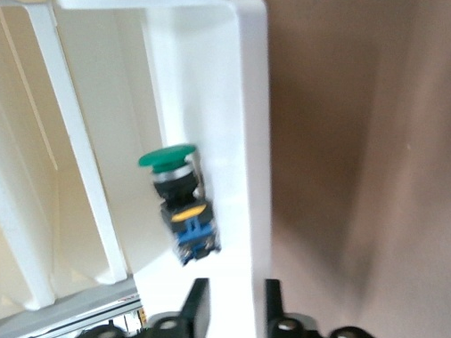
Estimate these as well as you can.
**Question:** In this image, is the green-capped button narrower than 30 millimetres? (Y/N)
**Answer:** Y

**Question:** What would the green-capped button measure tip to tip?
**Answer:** 35 millimetres

